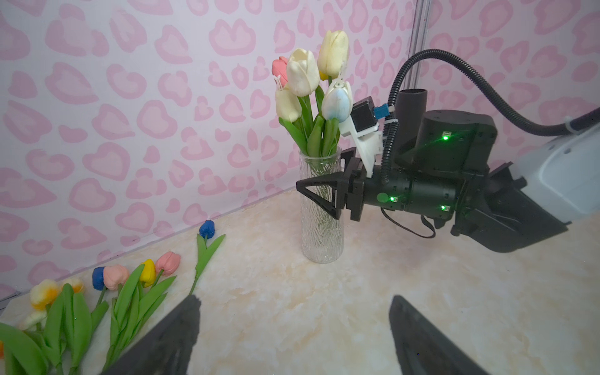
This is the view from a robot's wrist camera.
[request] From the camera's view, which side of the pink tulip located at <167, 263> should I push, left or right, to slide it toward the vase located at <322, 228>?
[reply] Left
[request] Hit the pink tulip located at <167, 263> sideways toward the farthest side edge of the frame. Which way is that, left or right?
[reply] Right
